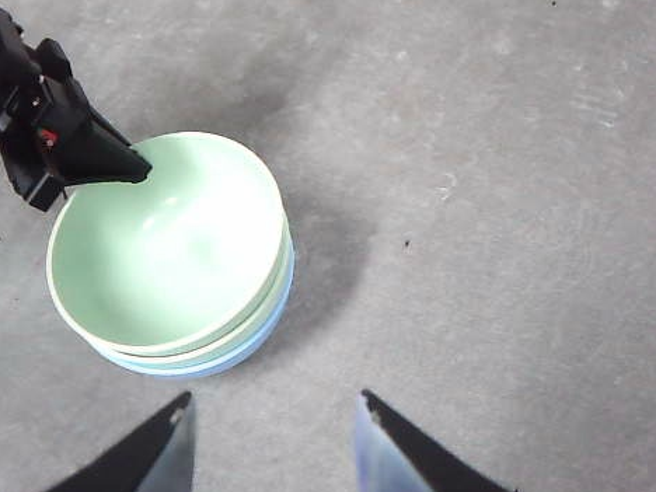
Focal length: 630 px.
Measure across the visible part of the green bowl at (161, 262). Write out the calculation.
Physical size ≈ 13.8 cm
Opposite edges: (70, 325), (269, 171)
Apparent size = √((269 - 70)² + (325 - 171)²) = 252 px
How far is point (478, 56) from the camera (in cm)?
47.6
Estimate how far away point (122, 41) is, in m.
0.555
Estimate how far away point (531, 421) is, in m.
0.355
